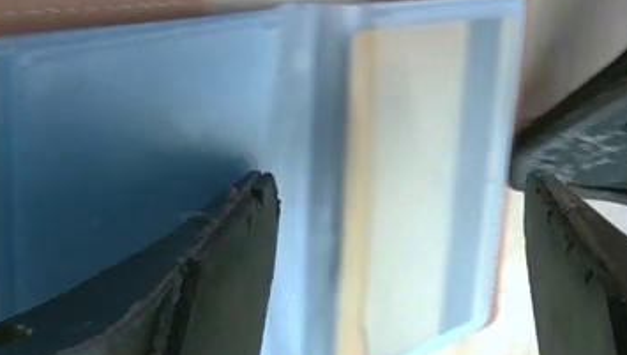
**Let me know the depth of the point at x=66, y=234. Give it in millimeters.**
136 mm

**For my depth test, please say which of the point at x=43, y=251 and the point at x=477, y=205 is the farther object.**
the point at x=477, y=205

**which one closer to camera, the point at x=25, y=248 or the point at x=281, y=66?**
the point at x=25, y=248

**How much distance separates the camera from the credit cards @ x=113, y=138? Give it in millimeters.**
137 mm

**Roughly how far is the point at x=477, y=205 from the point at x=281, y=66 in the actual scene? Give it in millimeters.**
80 mm

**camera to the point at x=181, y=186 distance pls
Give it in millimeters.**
148 mm

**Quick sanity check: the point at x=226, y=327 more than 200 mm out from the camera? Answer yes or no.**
no

